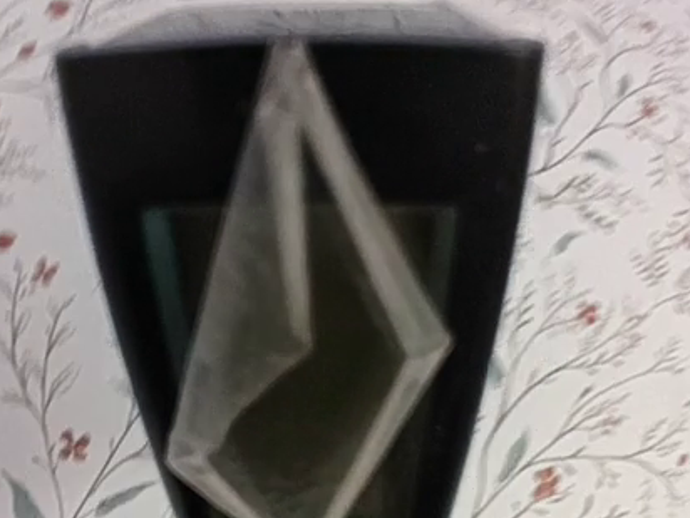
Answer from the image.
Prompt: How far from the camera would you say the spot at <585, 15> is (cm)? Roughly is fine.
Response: Roughly 35 cm.

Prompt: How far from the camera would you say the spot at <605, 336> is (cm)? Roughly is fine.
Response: Roughly 27 cm.

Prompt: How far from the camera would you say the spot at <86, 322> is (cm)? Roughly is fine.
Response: Roughly 22 cm.

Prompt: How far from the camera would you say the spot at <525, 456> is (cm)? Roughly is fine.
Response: Roughly 24 cm.

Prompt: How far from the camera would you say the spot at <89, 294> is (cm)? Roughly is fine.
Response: Roughly 23 cm.

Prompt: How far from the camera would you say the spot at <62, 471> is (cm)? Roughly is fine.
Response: Roughly 20 cm.

